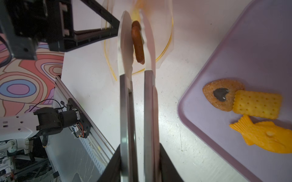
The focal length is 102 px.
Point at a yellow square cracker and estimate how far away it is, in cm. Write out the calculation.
Location: (257, 103)
Edge pixels: (255, 116), (259, 92)
Size in the image = sqrt((259 - 255)^2 + (116 - 92)^2) = 24 px
Actual size: about 3.4 cm
Distance from the camera = focal length * actual size / size in the image = 102 * 3.4 / 24 = 14.5 cm
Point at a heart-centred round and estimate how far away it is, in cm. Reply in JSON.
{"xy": [221, 94], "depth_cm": 17.3}
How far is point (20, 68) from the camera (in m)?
0.475
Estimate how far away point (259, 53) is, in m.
0.155
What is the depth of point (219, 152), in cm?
18.4
